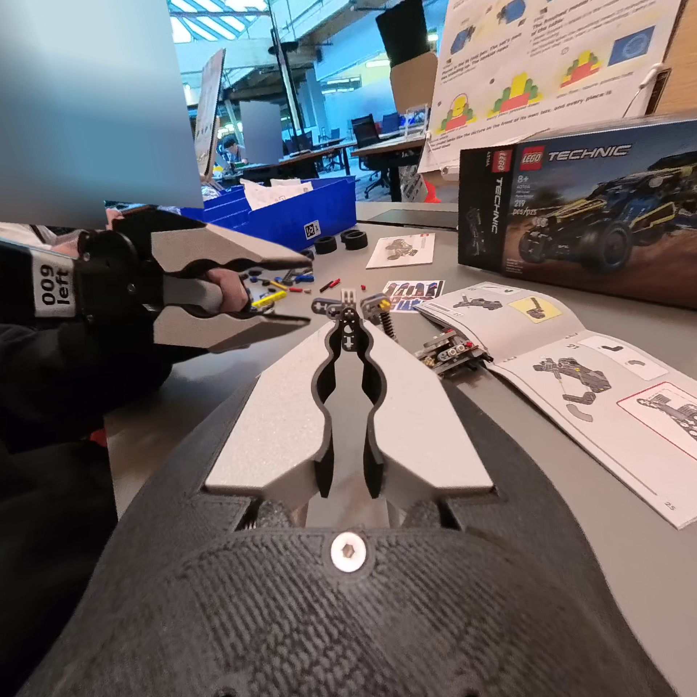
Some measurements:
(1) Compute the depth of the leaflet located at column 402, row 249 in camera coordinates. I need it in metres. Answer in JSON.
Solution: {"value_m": 0.507}
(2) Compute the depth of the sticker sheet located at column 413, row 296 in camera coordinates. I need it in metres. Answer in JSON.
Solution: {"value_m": 0.374}
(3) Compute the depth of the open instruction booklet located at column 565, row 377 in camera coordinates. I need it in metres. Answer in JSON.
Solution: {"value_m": 0.219}
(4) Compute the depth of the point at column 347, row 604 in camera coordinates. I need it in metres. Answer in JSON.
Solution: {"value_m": 0.044}
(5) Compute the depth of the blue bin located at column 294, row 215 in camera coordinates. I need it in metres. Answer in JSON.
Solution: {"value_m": 0.577}
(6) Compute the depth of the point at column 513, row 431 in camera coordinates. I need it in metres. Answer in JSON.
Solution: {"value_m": 0.199}
